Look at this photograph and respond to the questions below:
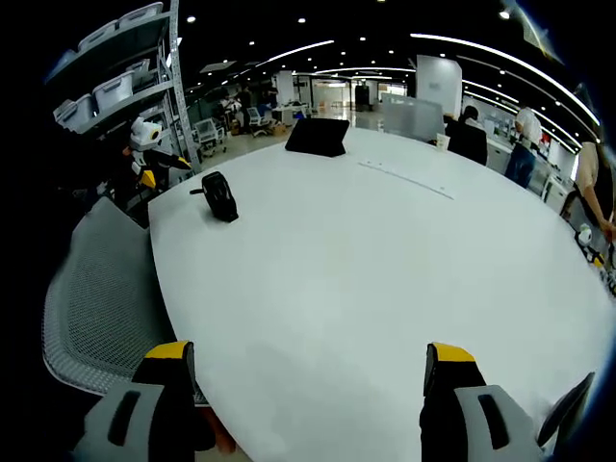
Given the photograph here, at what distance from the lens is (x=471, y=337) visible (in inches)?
6.05

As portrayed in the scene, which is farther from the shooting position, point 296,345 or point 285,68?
point 285,68

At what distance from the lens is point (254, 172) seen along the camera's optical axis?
1.808 feet

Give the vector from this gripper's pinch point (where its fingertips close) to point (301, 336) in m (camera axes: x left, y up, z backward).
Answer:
(0.013, -0.030, -0.063)

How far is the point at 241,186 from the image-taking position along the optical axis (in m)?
0.488

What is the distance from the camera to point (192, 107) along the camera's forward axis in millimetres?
3849

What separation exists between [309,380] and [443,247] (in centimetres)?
25.6

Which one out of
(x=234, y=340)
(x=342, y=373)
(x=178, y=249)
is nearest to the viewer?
(x=342, y=373)

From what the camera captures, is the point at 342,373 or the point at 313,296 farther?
the point at 313,296

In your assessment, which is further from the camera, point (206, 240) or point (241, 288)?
point (206, 240)

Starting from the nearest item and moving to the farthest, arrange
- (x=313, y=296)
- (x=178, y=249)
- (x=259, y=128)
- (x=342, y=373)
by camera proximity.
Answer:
(x=342, y=373) → (x=313, y=296) → (x=178, y=249) → (x=259, y=128)

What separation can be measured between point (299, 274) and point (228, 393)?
16.2cm

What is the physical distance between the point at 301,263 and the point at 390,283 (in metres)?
0.116

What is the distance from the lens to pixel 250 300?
0.743 feet

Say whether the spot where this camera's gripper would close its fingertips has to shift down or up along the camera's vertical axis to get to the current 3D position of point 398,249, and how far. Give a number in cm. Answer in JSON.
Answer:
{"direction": "up", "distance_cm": 5.3}

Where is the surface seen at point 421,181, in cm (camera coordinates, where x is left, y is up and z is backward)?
(-27.1, 15.3, -43.1)

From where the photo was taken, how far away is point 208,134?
3.522 meters

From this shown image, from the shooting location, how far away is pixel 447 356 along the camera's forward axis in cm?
7.3

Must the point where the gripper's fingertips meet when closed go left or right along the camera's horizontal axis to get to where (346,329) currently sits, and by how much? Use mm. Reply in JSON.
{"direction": "right", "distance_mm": 32}

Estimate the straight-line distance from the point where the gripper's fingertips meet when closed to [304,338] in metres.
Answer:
0.069

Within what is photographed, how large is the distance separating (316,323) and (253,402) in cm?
10.3

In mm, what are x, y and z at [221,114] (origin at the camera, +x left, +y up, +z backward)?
(2383, 3498, -4307)

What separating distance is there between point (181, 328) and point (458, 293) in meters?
0.346

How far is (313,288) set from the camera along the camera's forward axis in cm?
23.3

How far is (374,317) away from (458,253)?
175 mm

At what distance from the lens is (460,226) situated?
29.3 cm

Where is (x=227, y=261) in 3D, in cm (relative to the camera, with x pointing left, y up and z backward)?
(12.1, -2.6, -28.2)
